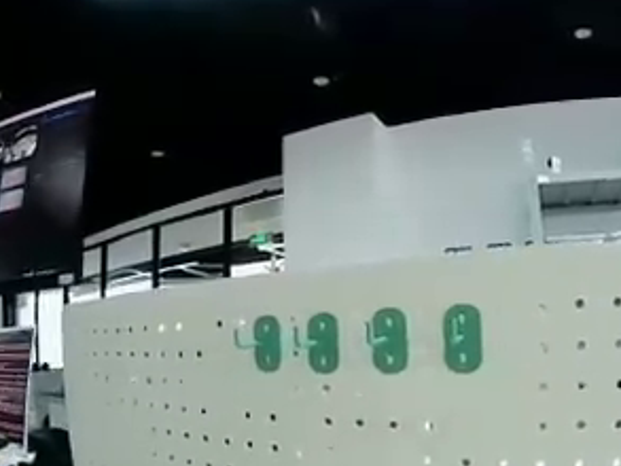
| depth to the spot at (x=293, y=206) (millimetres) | 3233 |
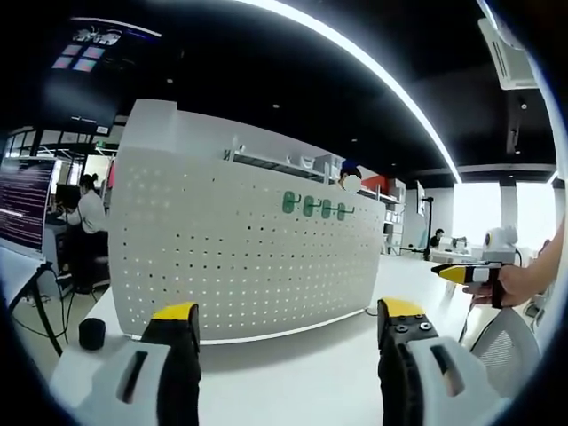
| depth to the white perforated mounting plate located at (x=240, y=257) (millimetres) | 339 |
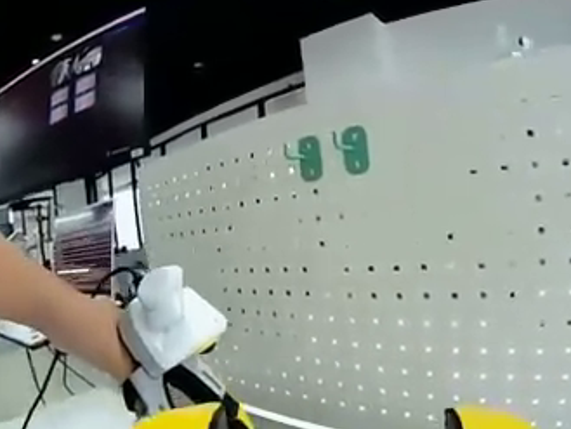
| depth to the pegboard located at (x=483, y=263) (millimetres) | 266 |
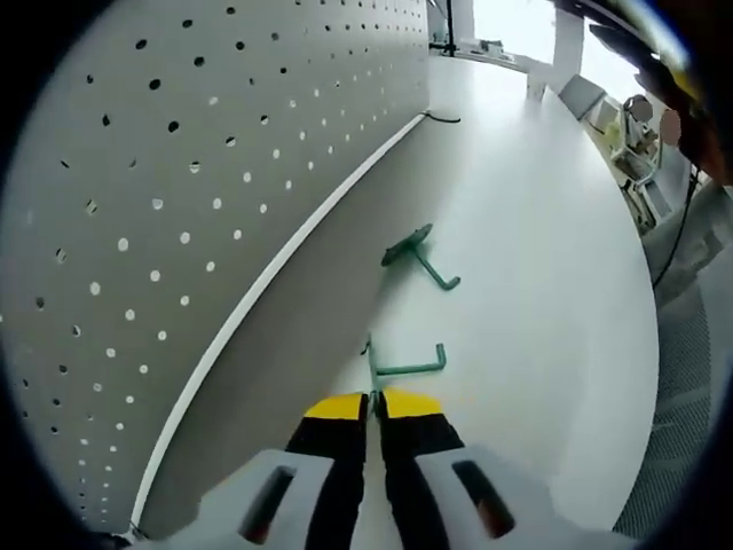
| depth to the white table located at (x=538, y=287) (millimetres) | 144 |
